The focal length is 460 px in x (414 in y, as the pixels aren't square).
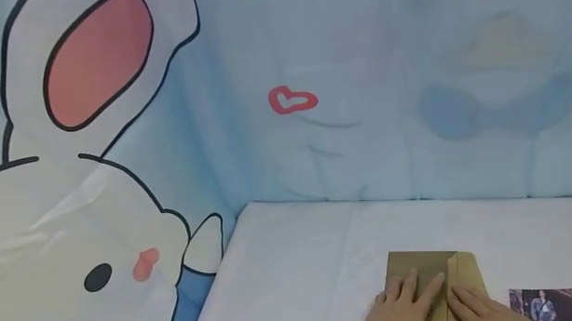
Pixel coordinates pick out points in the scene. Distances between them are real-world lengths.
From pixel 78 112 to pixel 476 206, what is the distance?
60.4cm

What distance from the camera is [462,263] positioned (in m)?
0.667

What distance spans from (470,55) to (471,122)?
11.9cm

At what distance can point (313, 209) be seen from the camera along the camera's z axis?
2.825ft

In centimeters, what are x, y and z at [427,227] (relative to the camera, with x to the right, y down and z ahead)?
(24.0, 12.7, 74.5)

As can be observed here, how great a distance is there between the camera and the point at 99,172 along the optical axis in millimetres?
556

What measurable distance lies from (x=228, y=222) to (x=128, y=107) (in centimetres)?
35.2

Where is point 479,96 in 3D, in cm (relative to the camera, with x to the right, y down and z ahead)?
(25.7, -9.6, 58.9)

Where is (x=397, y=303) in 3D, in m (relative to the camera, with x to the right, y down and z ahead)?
(0.150, 0.218, 0.593)

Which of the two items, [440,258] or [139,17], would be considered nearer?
[139,17]

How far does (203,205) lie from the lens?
0.834 m

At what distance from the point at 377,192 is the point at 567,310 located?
36.8 centimetres

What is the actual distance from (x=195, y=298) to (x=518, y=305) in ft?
1.625

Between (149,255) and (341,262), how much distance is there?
11.48 inches

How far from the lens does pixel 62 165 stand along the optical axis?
51.5cm

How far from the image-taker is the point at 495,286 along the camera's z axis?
24.52 inches

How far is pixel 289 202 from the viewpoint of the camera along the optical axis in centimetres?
88.5

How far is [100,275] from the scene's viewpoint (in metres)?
0.572

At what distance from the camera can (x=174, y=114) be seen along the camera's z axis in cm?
72.1
